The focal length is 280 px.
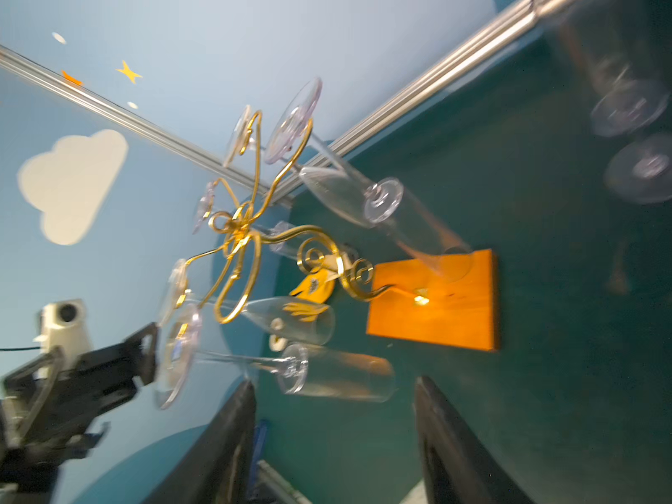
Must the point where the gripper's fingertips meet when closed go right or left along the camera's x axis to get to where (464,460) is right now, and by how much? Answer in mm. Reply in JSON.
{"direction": "right", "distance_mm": 31}

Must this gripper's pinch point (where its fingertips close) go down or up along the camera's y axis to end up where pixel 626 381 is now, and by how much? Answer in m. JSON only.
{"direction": "down", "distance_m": 0.066}

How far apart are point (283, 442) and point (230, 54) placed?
779 millimetres

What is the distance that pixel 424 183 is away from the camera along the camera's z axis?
54.3 cm

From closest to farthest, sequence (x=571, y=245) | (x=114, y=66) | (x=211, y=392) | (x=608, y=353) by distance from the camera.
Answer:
(x=608, y=353)
(x=571, y=245)
(x=114, y=66)
(x=211, y=392)

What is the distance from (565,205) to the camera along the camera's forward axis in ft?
1.155

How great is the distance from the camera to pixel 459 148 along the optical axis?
0.502 meters

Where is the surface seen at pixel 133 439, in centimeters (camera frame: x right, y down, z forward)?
(-49.1, 42.2, 69.5)

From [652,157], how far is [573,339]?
195mm

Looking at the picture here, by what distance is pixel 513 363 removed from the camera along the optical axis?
0.347m

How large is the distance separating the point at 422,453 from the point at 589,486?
30.5cm

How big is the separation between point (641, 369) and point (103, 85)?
1.064 meters

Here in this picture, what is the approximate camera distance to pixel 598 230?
0.321 m

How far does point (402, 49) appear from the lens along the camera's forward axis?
499 millimetres

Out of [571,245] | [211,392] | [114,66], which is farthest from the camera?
[211,392]

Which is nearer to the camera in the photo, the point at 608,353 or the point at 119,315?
the point at 608,353

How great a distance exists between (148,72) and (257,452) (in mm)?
869

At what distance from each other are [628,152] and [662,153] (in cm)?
2.6

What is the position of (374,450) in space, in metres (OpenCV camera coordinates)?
(0.059, 0.287, 0.459)

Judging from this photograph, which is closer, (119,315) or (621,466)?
(621,466)

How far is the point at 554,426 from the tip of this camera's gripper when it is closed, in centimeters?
32.7

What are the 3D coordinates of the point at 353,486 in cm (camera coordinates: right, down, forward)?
(2.7, 34.6, 47.2)

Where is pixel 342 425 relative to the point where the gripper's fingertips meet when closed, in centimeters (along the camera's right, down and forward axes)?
(1.3, 24.4, 42.9)

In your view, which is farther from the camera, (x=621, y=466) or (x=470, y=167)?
(x=470, y=167)

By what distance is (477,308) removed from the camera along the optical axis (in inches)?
14.88

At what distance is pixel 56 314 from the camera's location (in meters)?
0.342

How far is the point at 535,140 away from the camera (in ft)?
1.323
